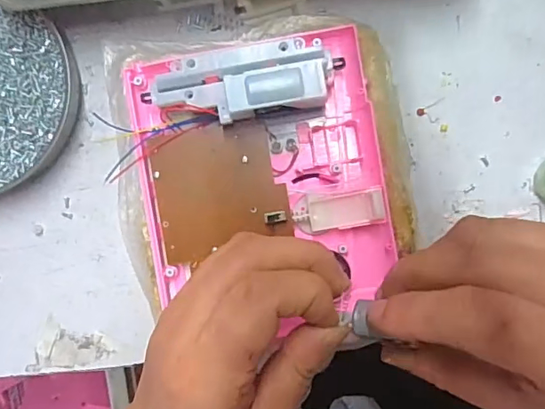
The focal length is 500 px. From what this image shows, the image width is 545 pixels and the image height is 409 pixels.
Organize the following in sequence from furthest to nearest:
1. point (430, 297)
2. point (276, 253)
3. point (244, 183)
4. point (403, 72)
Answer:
point (403, 72) > point (244, 183) > point (276, 253) > point (430, 297)

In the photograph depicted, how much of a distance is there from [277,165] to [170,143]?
0.204 feet

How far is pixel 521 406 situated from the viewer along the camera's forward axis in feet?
0.61

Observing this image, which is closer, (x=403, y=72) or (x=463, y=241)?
(x=463, y=241)

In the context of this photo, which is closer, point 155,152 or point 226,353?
point 226,353

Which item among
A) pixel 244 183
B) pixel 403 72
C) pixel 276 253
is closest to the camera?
pixel 276 253

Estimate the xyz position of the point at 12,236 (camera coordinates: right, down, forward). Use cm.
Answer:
(-17.4, 2.2, 33.5)

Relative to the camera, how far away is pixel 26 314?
33.6cm

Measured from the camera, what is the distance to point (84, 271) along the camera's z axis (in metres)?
0.33

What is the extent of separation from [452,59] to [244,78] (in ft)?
0.46

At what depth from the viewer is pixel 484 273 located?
171 mm

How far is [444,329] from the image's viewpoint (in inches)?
6.53

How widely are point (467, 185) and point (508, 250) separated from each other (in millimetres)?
147

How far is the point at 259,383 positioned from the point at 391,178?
0.13 metres

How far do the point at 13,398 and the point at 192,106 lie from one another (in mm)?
896

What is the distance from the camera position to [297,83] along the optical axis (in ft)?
0.82

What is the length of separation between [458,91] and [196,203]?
0.17 m

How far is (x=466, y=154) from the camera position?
0.31 m

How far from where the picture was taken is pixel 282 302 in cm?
18.6

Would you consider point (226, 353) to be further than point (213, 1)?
No

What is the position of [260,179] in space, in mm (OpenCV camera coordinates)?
(-7, -14, 283)

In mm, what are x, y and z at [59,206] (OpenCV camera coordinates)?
(-140, 1, 330)

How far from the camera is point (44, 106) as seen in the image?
1.050 feet
